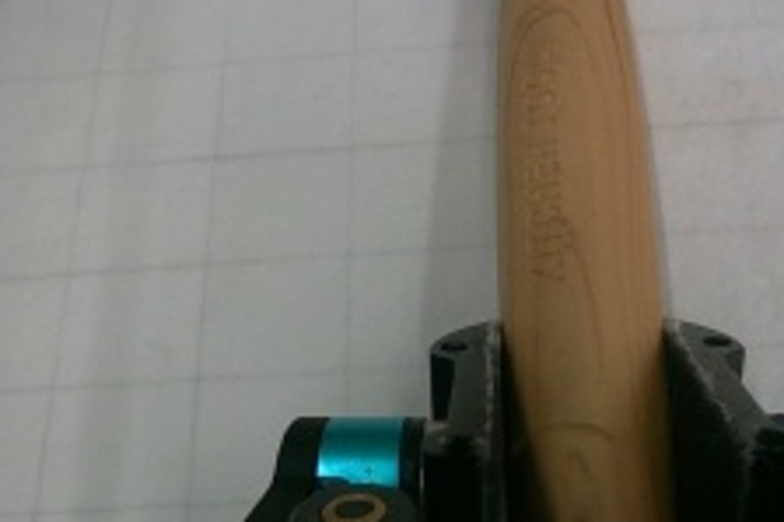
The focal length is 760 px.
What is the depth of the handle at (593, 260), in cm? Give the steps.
Actual span: about 1.9 cm
Opposite edges: (503, 264), (657, 258)
Apparent span = sqrt((657 - 503)^2 + (264 - 258)^2) = 154 px
Depth = focal length * actual span / apparent span = 760 * 1.9 / 154 = 9.4 cm
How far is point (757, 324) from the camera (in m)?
0.116
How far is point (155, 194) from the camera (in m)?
0.130
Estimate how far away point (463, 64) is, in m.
0.135
